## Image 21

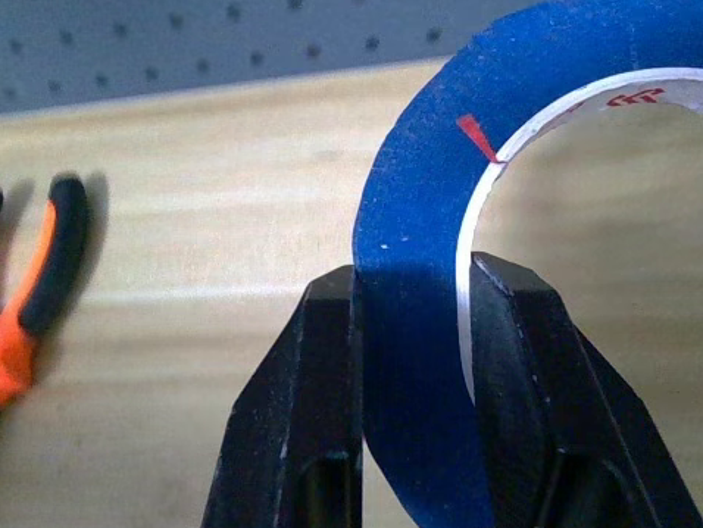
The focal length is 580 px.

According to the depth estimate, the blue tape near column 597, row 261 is 6.8 inches from the camera.
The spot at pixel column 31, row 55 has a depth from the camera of 10.1 inches.
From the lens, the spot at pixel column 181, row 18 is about 9.3 inches away.
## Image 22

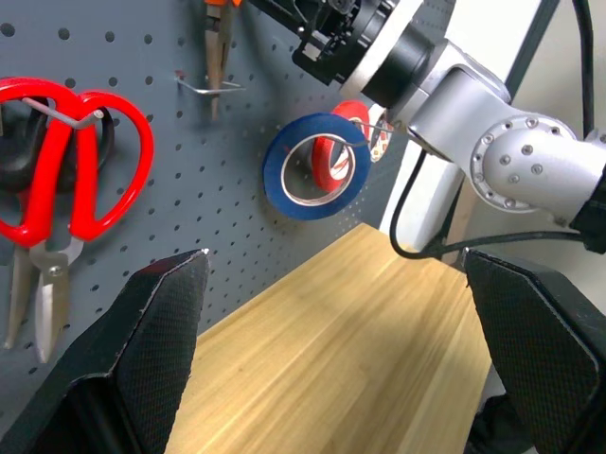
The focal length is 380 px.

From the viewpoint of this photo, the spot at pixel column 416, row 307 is 19.1 inches away.
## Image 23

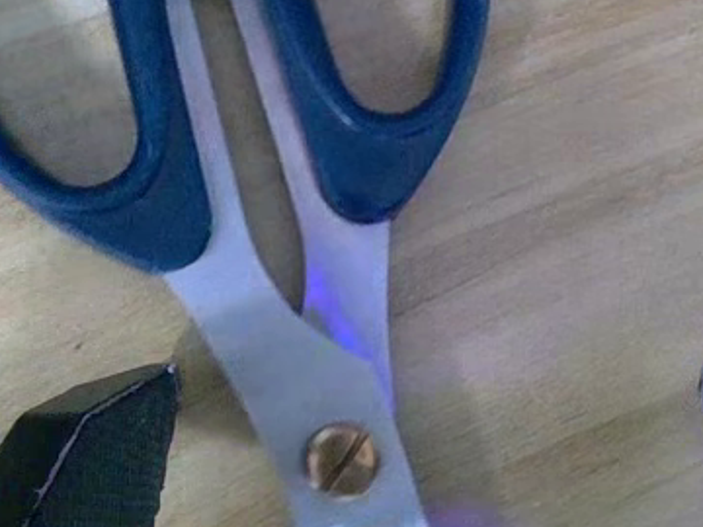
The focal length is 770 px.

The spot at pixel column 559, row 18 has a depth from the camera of 4.6 inches.
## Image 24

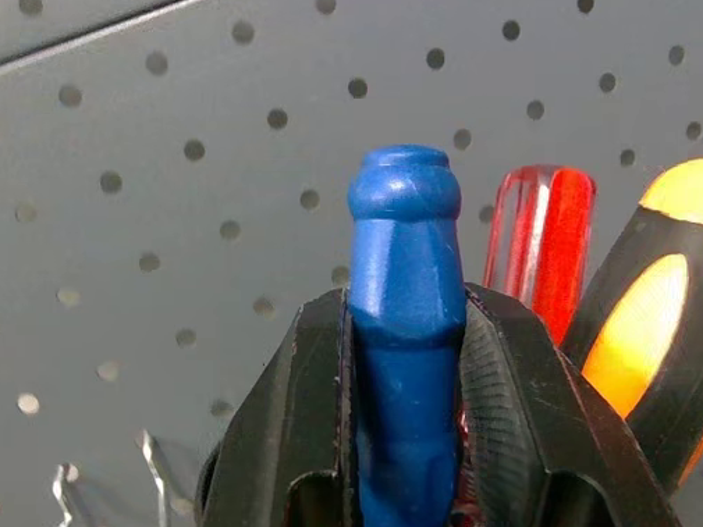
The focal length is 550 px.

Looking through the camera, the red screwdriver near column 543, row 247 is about 4.0 inches away.
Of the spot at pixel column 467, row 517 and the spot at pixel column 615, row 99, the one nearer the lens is the spot at pixel column 467, row 517.
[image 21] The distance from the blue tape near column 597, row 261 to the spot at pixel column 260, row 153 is 5.0 inches.
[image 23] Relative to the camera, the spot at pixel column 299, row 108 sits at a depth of 3.9 inches.
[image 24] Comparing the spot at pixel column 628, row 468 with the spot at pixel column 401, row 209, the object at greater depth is the spot at pixel column 401, row 209.
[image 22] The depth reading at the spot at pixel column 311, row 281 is 19.0 inches.
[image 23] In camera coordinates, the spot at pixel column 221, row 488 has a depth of 4.3 inches.
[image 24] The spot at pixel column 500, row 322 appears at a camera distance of 3.3 inches.
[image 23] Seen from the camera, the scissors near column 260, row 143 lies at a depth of 4.1 inches.
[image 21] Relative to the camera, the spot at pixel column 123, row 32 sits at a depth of 9.6 inches.
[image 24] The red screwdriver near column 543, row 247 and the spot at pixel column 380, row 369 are 1.6 inches apart.
